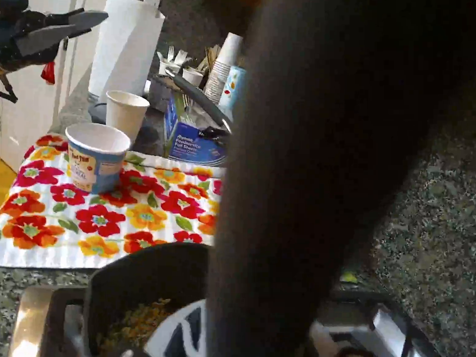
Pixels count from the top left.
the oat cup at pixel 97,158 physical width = 87 millimetres.
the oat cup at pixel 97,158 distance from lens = 413 millimetres.
